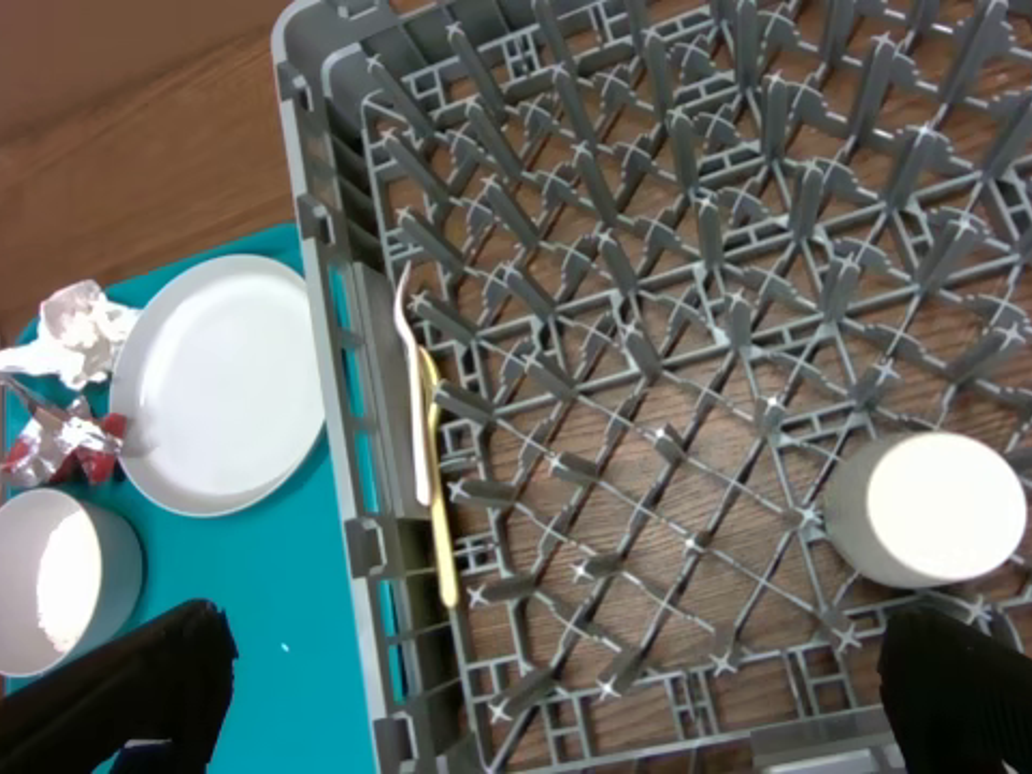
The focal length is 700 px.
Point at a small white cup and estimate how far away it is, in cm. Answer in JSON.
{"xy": [927, 493], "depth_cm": 27.1}
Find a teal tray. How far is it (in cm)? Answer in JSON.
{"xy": [256, 560], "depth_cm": 47.0}
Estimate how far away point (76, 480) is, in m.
0.505
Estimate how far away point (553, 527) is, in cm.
40.7
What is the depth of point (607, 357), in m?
0.427
